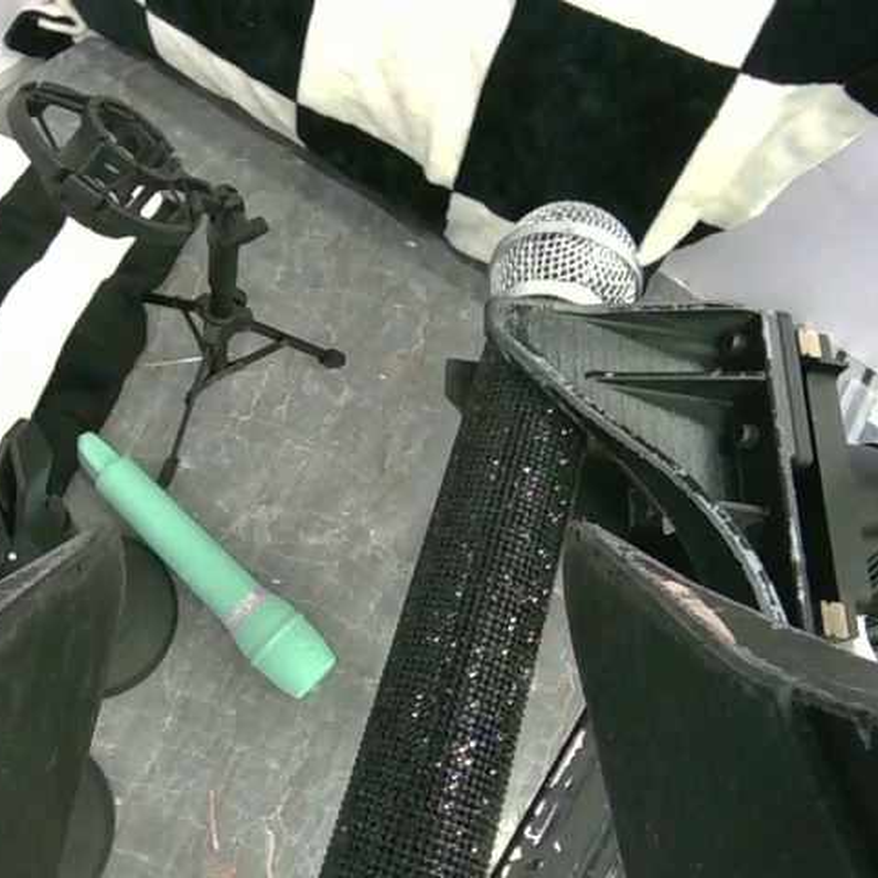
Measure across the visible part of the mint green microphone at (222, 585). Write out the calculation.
Actual size ≈ 23.1 cm
Opposite edges: (79, 442), (319, 682)
Size in pixels = √((319 − 79)² + (682 − 442)²) = 339 px
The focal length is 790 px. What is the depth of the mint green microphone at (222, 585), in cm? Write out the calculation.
Depth = focal length × actual size / size in pixels = 790 × 23.1 / 339 = 53.8 cm
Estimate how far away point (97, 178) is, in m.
0.348
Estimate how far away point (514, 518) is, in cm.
21.8
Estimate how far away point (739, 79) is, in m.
0.492
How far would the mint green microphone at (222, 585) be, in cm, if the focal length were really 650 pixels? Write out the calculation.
Depth = focal length × actual size / size in pixels = 650 × 23.1 / 339 = 44.3 cm
